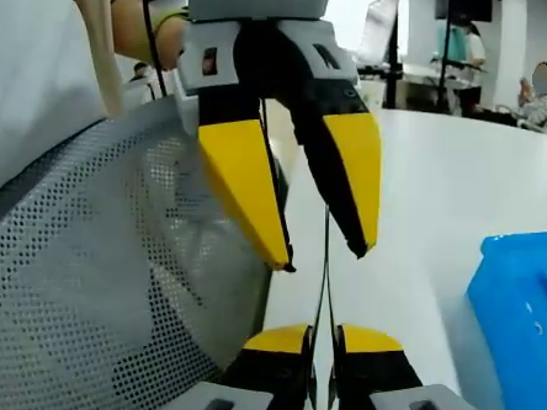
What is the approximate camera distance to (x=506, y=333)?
0.324 feet

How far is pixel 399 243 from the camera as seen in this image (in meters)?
0.222

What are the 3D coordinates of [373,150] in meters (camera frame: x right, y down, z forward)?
(0.034, -0.019, 0.084)

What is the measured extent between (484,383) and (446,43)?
1.875 meters

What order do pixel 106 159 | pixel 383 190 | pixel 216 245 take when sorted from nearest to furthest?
pixel 106 159, pixel 216 245, pixel 383 190

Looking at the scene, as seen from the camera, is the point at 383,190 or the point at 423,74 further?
the point at 423,74

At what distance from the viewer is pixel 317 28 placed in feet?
0.369

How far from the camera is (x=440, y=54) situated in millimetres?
1359

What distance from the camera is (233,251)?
214 millimetres

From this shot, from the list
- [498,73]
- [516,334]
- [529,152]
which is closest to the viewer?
[516,334]

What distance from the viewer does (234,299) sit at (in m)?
0.194

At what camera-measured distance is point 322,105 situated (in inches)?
3.51

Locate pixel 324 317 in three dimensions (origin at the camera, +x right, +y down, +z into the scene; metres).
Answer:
(0.034, 0.081, 0.172)

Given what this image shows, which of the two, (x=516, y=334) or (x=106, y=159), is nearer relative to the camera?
(x=516, y=334)

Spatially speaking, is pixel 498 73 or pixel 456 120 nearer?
pixel 456 120

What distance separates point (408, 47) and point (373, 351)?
4426 millimetres

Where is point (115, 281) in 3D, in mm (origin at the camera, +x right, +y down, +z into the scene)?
(-101, 47, 136)

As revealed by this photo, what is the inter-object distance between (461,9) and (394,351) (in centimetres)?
194.6

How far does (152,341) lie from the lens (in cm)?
13.8

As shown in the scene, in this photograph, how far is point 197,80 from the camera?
3.52 inches

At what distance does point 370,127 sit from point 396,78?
0.837 meters

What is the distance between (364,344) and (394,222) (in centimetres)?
19.2

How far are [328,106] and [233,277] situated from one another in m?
0.158
